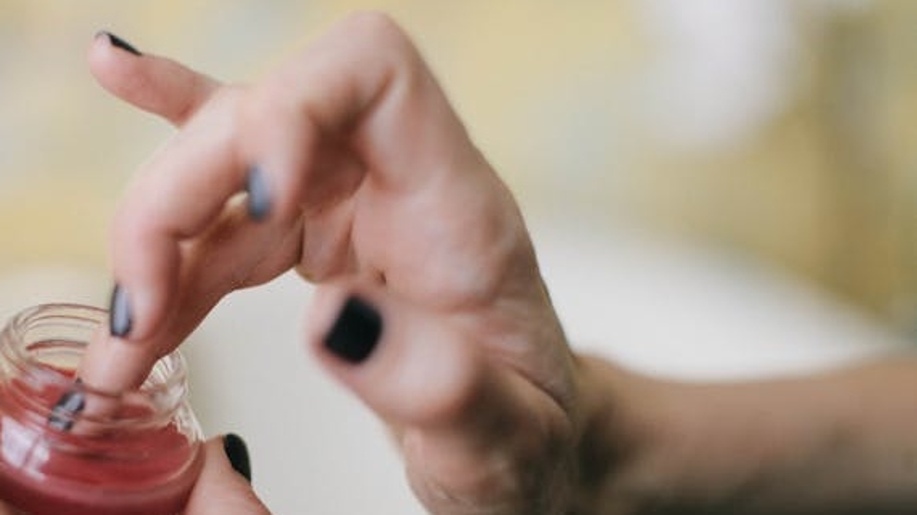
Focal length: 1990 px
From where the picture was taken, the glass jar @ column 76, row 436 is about 38 centimeters away.
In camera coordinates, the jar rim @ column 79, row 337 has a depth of 42 centimeters.
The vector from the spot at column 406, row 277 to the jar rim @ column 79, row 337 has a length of 8 centimeters.
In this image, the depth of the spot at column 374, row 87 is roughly 37 centimeters.
